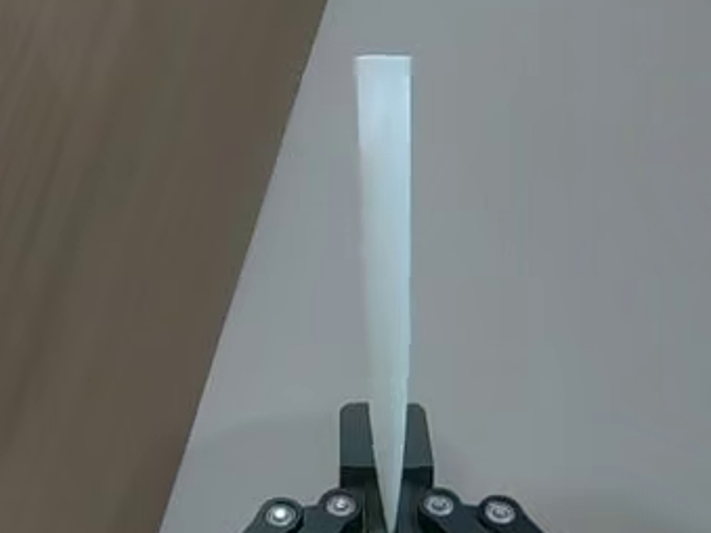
- nearer item, the point at (139,320) vs the straw @ (384,223): the straw @ (384,223)
- the point at (475,22) distance from viewpoint: 64.9cm
- depth at the point at (644,322): 58.8cm
- greater camera distance (the point at (179,101), the point at (194,433)): the point at (194,433)
- the point at (181,53) distance from lens: 53.8cm
